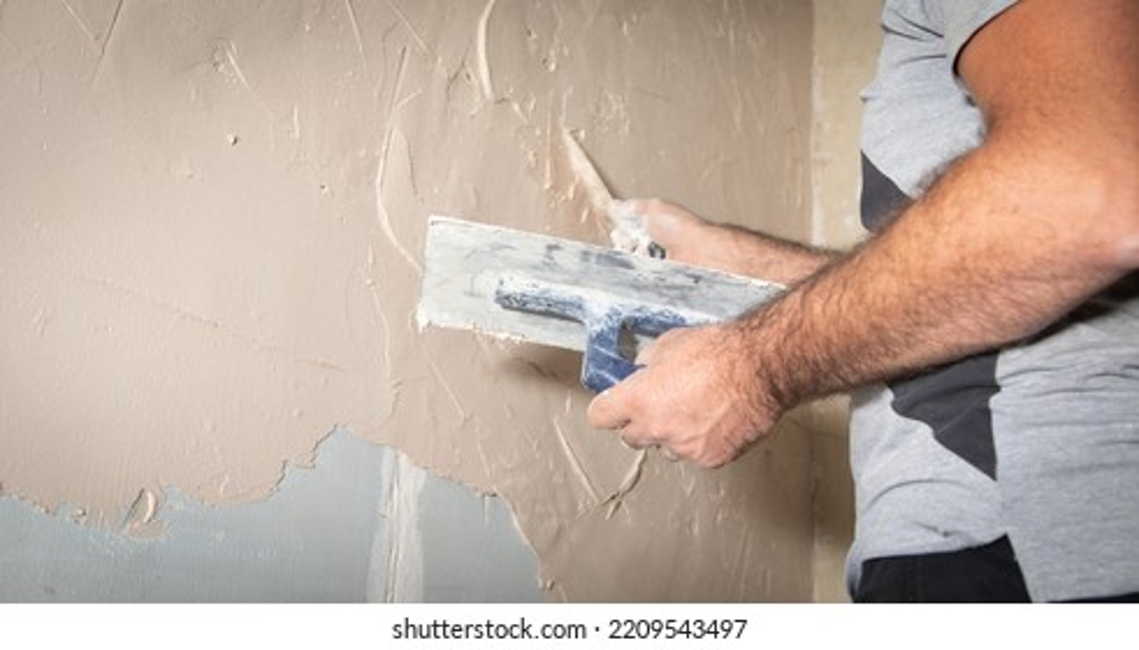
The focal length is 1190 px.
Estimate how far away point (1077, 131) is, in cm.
62.7
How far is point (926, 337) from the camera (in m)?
0.705
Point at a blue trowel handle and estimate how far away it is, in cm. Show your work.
Position in the image: (595, 323)
Edges: (497, 289), (704, 323)
Size in pixels = √((704 − 497)² + (323 − 289)²) = 210 px
Physical size ≈ 14.6 cm
Depth = focal length × physical size / size in pixels = 1190 × 14.6 / 210 = 82.7 cm
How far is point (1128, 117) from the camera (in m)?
0.617
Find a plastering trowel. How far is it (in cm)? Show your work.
Position in the image: (571, 295)
Edges: (423, 277), (780, 291)
Size in pixels = √((780 − 423)² + (291 − 277)²) = 357 px
Physical size ≈ 24.9 cm
Depth = focal length × physical size / size in pixels = 1190 × 24.9 / 357 = 83.0 cm
